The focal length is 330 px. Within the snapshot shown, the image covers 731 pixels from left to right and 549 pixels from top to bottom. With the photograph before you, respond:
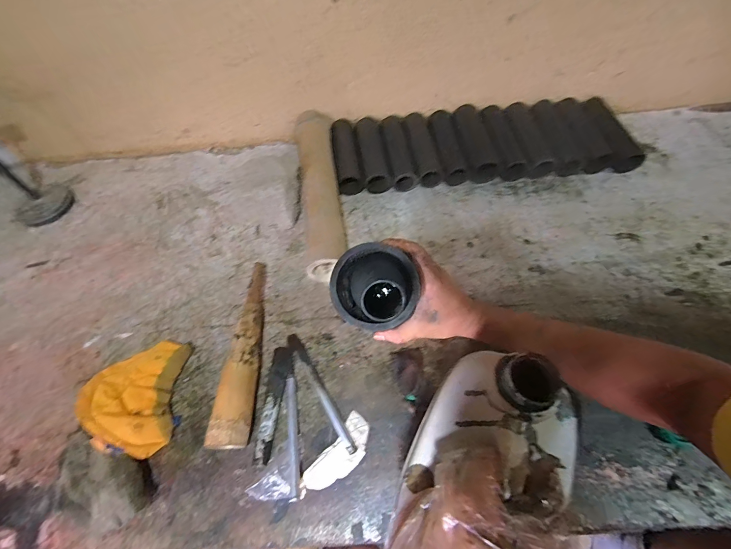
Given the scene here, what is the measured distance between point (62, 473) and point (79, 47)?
0.722m

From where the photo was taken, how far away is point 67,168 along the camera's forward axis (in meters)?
0.760

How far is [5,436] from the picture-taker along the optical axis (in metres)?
0.462

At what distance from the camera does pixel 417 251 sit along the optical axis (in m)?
0.388

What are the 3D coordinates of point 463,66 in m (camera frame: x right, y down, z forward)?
(0.192, -0.409, 0.645)

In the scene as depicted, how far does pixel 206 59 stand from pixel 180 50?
0.150 feet

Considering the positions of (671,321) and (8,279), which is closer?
(671,321)

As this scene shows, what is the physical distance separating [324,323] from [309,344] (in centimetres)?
4.1

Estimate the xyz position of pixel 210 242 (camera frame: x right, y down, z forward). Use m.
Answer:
(-0.298, -0.061, 0.633)

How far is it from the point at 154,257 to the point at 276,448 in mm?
424

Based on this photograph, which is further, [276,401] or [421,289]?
[276,401]

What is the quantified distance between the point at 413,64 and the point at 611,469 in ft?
2.387

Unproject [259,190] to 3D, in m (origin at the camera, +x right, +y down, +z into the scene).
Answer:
(-0.186, -0.147, 0.572)

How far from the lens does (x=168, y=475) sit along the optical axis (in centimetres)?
42.5

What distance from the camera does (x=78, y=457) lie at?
16.88 inches

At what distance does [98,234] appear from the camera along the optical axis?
2.132ft

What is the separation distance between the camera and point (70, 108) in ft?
2.267

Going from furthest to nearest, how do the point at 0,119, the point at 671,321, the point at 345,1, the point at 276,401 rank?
the point at 0,119
the point at 345,1
the point at 671,321
the point at 276,401

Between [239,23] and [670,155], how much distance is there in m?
0.870

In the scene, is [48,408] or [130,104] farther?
[130,104]

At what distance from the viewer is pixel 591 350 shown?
350 mm

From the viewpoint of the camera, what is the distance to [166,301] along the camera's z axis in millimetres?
569

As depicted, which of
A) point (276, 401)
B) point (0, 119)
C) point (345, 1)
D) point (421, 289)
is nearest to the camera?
point (421, 289)
